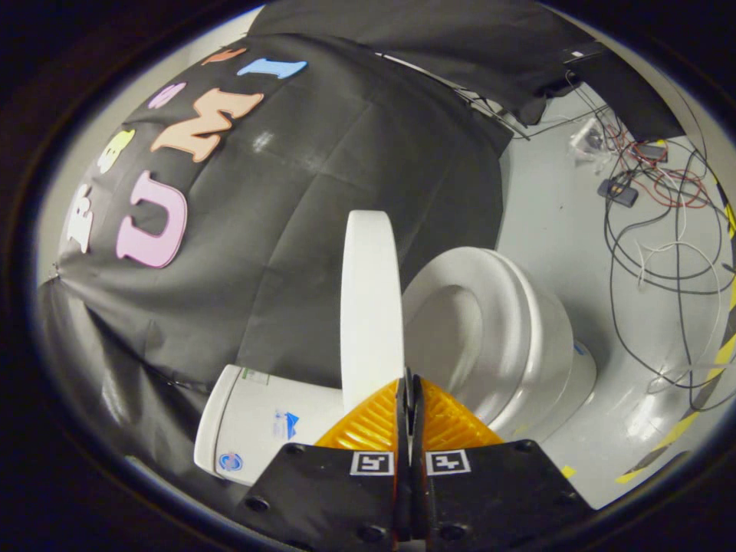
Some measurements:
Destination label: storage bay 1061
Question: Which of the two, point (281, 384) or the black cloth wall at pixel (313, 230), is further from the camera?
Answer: The black cloth wall at pixel (313, 230).

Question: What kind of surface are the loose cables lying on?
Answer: A pale grey floor

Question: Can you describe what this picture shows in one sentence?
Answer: A gripper with orange fingers is in front of a white toilet with its lid raised, with black sheeting bearing colourful letters behind it and tangled cables on the floor.

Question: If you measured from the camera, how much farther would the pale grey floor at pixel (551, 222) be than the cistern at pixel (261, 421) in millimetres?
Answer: 231 millimeters.

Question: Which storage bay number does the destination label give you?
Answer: Bay 1061

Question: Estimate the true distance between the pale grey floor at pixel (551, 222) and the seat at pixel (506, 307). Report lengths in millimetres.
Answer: 589 millimeters.

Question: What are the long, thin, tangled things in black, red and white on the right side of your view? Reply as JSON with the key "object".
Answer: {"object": "cables"}

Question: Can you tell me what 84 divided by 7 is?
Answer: 12

